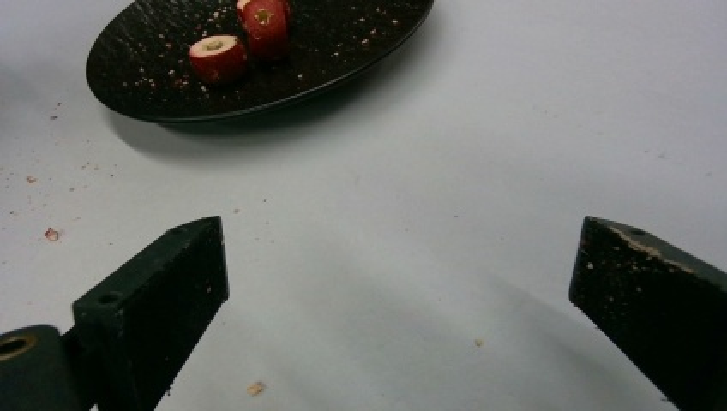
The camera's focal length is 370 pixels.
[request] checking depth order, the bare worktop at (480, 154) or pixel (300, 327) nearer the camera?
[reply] Pixel (300, 327)
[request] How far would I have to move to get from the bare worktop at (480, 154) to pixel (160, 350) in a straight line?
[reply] 5.3 in
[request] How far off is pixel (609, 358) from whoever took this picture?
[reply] 4.1 in
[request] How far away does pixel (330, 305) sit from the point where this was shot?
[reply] 4.9 in
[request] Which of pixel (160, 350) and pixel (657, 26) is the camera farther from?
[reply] Pixel (657, 26)
